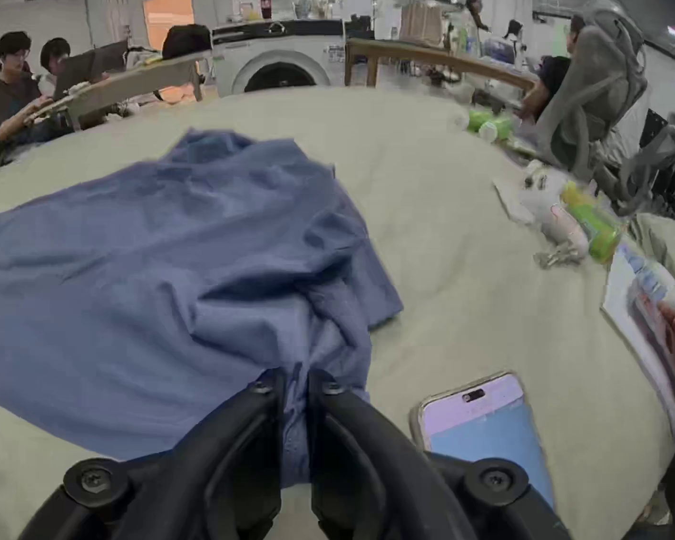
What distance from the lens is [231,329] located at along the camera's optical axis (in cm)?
12.6

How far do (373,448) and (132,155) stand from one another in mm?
533

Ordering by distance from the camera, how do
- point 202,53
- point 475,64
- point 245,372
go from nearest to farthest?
point 245,372, point 202,53, point 475,64

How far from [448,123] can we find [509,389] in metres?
0.558

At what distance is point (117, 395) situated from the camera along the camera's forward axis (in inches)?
3.98

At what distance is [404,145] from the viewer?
376mm

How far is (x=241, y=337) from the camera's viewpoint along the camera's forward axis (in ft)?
0.411

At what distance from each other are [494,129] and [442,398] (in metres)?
0.545

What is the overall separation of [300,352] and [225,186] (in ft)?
0.636

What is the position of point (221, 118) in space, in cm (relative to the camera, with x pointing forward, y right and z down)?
(48.4, -24.0, -32.8)

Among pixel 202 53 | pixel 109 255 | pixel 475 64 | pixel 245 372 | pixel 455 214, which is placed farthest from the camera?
pixel 475 64

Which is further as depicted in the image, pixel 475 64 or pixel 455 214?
pixel 475 64

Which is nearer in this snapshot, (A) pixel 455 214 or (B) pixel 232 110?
(A) pixel 455 214

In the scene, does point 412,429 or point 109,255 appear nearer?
point 412,429

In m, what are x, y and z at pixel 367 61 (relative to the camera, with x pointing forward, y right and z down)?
(0.974, 0.174, -0.921)

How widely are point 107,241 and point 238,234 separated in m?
0.121

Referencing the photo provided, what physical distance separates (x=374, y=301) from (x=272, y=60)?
120.7 centimetres

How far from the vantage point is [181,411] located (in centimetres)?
10.5

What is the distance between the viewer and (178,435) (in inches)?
3.82

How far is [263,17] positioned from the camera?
2.771 ft

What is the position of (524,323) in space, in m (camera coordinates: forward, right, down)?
(0.169, 0.139, 0.040)

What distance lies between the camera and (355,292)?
0.156 metres

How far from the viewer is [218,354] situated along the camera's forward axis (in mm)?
125
